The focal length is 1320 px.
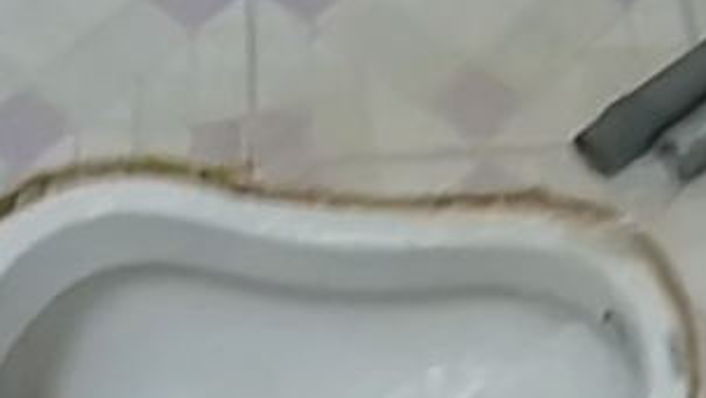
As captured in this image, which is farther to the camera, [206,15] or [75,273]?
[206,15]

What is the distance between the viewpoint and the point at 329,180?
0.831m

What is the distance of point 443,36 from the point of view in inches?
35.33

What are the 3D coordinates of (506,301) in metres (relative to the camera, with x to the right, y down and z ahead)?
(0.101, 0.067, 0.858)

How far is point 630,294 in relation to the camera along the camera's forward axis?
0.805m

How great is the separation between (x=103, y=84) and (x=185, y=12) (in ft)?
0.261

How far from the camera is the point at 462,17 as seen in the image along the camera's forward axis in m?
0.906

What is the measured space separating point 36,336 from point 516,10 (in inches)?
16.36

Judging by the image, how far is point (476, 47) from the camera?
89.2 cm

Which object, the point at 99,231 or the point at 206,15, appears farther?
the point at 206,15

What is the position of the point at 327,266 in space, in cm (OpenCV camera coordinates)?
(-1.7, 4.4, 85.7)

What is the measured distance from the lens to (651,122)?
0.825 m

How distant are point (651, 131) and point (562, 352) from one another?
155 millimetres

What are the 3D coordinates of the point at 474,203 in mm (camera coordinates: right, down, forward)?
(76, 3, 823)

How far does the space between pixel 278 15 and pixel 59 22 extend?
149mm

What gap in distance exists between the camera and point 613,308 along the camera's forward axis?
0.816 metres

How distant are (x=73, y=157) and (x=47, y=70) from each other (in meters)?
0.071

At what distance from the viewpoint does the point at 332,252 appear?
2.778 ft

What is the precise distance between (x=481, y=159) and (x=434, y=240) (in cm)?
6.0

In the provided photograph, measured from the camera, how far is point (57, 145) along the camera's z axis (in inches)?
33.50
